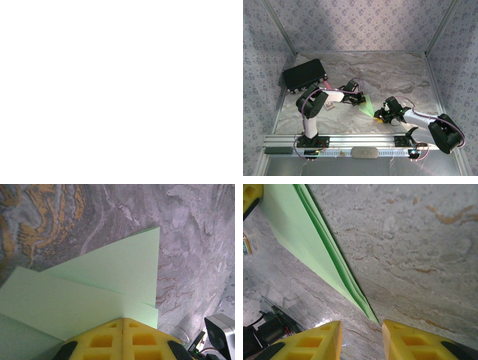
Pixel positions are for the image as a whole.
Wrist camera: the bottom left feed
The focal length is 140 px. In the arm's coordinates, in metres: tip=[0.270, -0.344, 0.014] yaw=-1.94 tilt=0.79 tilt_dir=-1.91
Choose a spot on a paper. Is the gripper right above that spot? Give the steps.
Paper: at (110, 279)
Going straight down, the gripper lands at: (120, 325)
Offset right in the image ≈ -0.008 m
Offset up in the image ≈ 0.038 m
Image right, in the arm's axes = (cos(yaw), sin(yaw)) = (cos(-1.94), sin(-1.94)) = (-0.361, -0.933)
Image up, in the arm's axes = (-sin(yaw), cos(yaw)) = (0.933, -0.361)
Move = offset right · image right + offset up · image up = -0.008 · (-0.361, -0.933) + 0.038 · (0.933, -0.361) = (0.038, -0.006) m
Goal = tip + move = (0.270, -0.344) + (0.038, -0.006) = (0.308, -0.350) m
Length of the move = √(0.038² + (-0.006)²) = 0.038 m
Lined up (within 0.02 m)? 0.038 ≥ 0.02, so no
